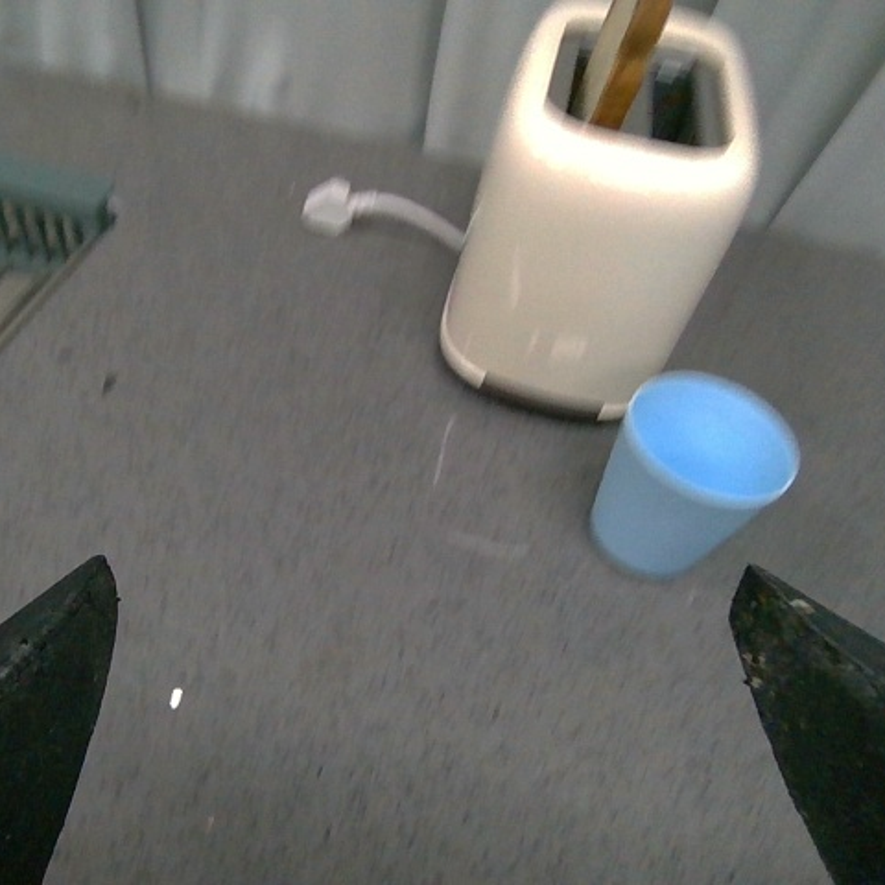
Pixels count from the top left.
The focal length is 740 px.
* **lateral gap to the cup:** 17.5 centimetres to the right.
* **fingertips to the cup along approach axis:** 25.3 centimetres.
